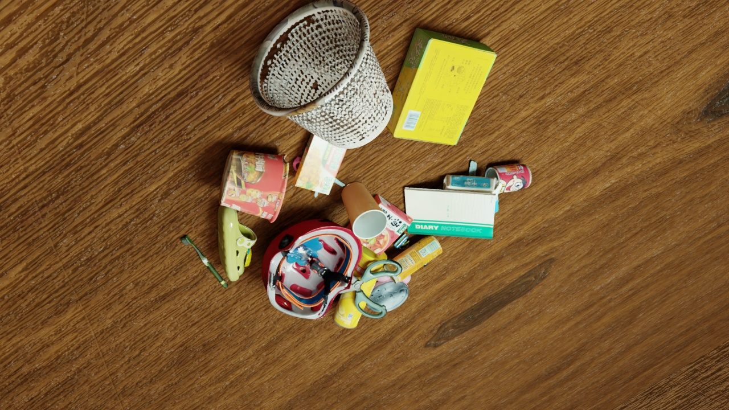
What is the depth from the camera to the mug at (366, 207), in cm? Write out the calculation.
Edge pixels: (344, 186), (378, 235)
Physical size across the line of sight ≈ 13.1 cm
Size in the image = √((378 − 344)² + (235 − 186)²) = 60 px
Focal length ≈ 520 px
Distance from the camera = focal length × physical size ÷ size in the image = 520 × 13.1 ÷ 60 = 113.5 cm
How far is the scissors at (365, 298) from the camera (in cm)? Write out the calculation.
Edge pixels: (400, 264), (357, 311)
Physical size across the line of sight ≈ 15.5 cm
Size in the image = √((400 − 357)² + (311 − 264)²) = 64 px
Distance from the camera = focal length × physical size ÷ size in the image = 520 × 15.5 ÷ 64 = 125.9 cm
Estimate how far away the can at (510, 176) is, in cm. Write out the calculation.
Edge pixels: (484, 176), (530, 171)
Physical size across the line of sight ≈ 11.3 cm
Size in the image = √((530 − 484)² + (176 − 171)²) = 46 px
Distance from the camera = focal length × physical size ÷ size in the image = 520 × 11.3 ÷ 46 = 127.7 cm
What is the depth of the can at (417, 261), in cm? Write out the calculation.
Edge pixels: (392, 277), (440, 245)
Physical size across the line of sight ≈ 14.5 cm
Size in the image = √((440 − 392)² + (277 − 245)²) = 58 px
Distance from the camera = focal length × physical size ÷ size in the image = 520 × 14.5 ÷ 58 = 130.0 cm
